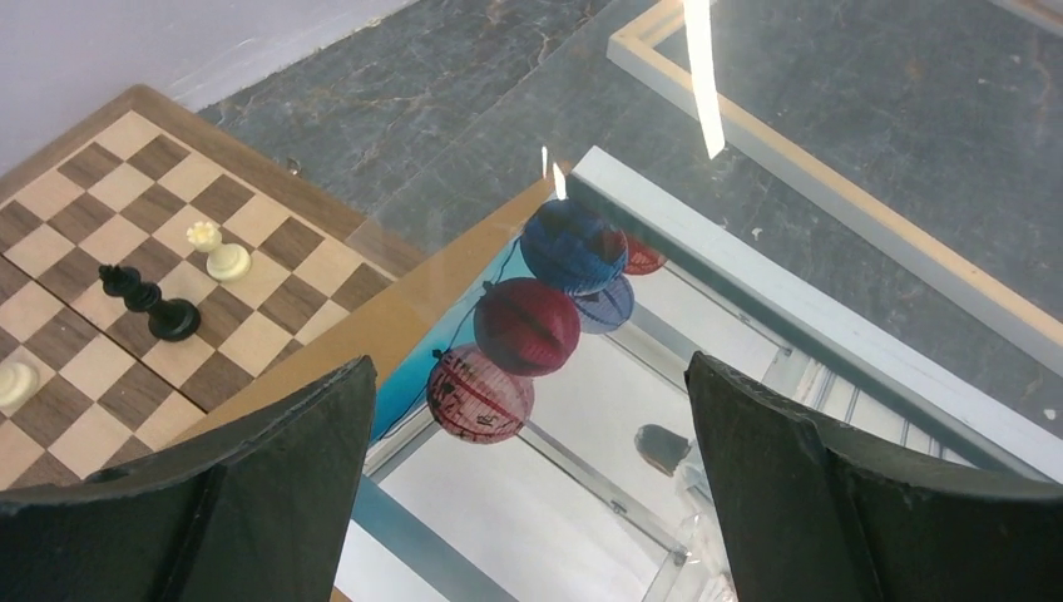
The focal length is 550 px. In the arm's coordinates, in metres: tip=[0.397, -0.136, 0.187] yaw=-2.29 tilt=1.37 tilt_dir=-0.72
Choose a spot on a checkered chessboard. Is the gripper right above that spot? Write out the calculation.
Checkered chessboard: at (108, 210)
Going straight down, the gripper lands at: (543, 476)
Error right in the image ≈ -0.276 m
Error up in the image ≈ 0.162 m
Image right, in the arm's axes = (cos(yaw), sin(yaw)) = (cos(-2.29), sin(-2.29)) = (-0.659, -0.752)
Image up, in the arm's axes = (-sin(yaw), cos(yaw)) = (0.752, -0.659)
Move = error right × image right + error up × image up = -0.276 × (-0.659, -0.752) + 0.162 × (0.752, -0.659) = (0.304, 0.101) m
New position = tip + move = (0.397, -0.136) + (0.304, 0.101) = (0.701, -0.035) m
Distance to move = √(0.304² + 0.101²) = 0.320 m
Lined up (within 0.02 m)? 0.320 ≥ 0.02, so no
